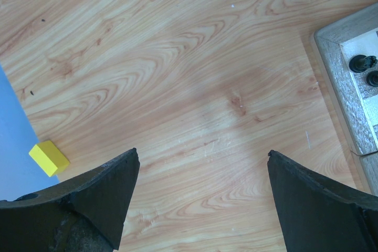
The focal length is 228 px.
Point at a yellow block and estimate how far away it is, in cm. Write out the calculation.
Position in the image: (48, 158)
Opposite edges: (36, 144), (61, 171)
Apparent span = sqrt((61 - 36)^2 + (171 - 144)^2) = 37 px
Physical span: about 5.4 cm
Distance = focal length * physical span / apparent span = 228 * 5.4 / 37 = 33.3 cm
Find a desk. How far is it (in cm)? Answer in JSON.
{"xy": [188, 78], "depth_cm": 29.5}
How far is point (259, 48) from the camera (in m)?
0.270
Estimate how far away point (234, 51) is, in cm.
27.7
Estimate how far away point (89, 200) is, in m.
0.085
